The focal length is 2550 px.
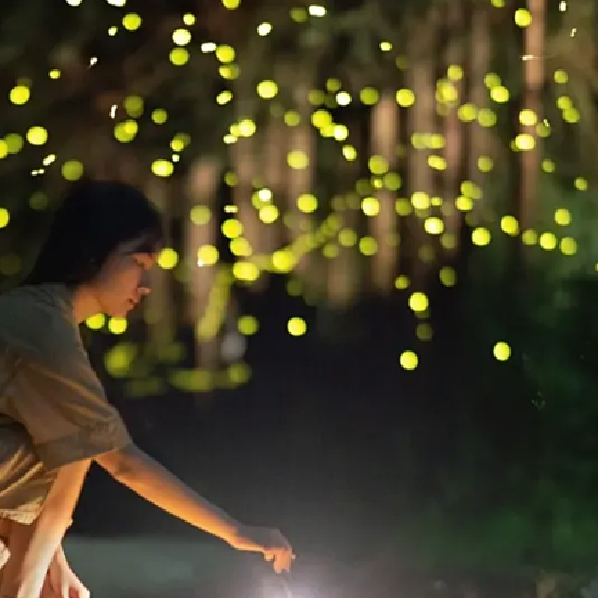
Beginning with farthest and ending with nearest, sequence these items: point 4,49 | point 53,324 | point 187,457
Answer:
point 187,457, point 4,49, point 53,324

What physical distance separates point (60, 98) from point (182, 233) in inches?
28.4

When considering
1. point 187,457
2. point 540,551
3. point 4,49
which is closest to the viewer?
point 4,49

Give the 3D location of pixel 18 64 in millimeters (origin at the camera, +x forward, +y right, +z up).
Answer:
(9908, -1089, 912)

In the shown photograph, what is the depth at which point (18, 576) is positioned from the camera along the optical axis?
25.3 ft

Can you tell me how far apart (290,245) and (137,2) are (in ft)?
3.69

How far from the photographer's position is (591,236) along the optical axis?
10.6 m

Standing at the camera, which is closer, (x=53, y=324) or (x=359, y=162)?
(x=53, y=324)

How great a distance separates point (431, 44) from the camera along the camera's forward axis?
1003 cm

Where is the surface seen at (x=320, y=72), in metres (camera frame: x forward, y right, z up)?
(10.03, 0.08, 0.89)

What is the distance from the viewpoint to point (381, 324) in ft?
44.4

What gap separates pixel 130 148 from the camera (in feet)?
32.8

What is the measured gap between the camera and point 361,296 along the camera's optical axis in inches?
464

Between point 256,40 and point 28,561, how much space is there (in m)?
2.84

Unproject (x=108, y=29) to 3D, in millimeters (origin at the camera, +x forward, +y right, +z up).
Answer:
(9963, -743, 1050)

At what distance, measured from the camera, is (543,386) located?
12658 millimetres

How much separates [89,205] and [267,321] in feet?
19.8

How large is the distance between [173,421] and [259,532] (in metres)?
7.31

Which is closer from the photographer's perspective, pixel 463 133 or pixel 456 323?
pixel 463 133

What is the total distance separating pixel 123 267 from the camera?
7770 mm

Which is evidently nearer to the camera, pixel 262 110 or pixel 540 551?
pixel 262 110

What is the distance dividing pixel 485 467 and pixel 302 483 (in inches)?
50.8

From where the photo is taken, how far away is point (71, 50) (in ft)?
32.4
